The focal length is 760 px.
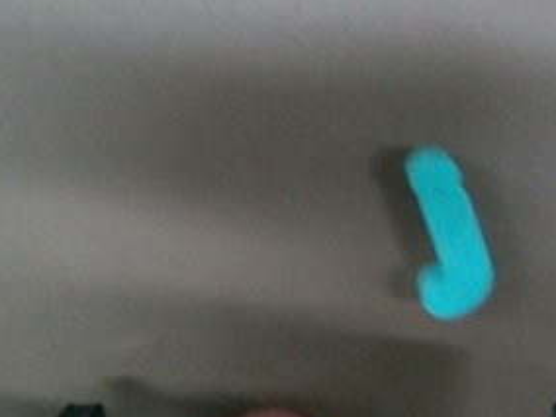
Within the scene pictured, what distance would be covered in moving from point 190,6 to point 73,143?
35 mm

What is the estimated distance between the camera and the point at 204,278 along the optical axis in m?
0.159

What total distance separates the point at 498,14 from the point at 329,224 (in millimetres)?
53

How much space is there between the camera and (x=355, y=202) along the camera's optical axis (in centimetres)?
15.3

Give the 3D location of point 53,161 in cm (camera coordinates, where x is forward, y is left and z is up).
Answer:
(15.4, 4.3, 1.0)

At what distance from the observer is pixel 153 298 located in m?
0.161

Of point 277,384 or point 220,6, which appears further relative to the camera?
point 277,384

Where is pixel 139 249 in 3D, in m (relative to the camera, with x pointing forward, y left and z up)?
(0.158, 0.027, -0.008)

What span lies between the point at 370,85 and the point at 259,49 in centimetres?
2.3

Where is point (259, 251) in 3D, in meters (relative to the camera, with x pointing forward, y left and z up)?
(0.157, 0.003, -0.008)

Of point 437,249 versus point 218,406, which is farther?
point 218,406

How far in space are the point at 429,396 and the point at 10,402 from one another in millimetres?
88

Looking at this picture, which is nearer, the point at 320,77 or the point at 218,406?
the point at 320,77

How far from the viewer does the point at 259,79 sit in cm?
14.7

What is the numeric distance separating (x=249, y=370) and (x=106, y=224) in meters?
0.043

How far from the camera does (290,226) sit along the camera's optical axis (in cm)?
15.5

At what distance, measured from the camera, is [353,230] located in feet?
0.508

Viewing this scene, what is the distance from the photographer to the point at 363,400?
6.54 inches

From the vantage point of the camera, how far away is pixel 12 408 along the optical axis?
17.0 cm

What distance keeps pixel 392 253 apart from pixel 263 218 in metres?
0.027

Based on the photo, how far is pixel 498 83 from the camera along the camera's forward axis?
0.144m
